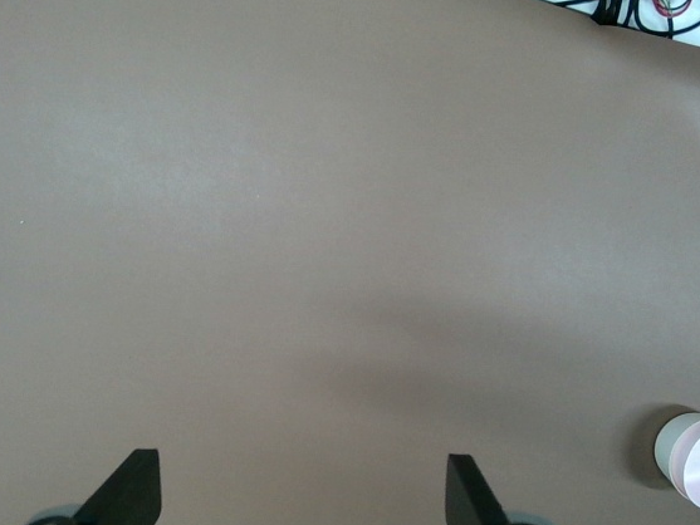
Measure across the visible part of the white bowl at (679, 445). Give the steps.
Real span ≈ 11.2 cm
Edge pixels: (693, 412), (693, 503)
Span in the image = 503 − 412 = 91 px
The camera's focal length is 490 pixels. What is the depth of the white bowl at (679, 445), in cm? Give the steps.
Distance from the camera = focal length × real span / span in the image = 490 × 11.2 / 91 = 60.3 cm
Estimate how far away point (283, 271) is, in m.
0.61
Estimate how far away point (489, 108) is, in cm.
59.8
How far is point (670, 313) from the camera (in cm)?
63.5
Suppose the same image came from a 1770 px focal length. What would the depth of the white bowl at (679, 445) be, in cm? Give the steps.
Distance from the camera = focal length × real span / span in the image = 1770 × 11.2 / 91 = 217.8 cm
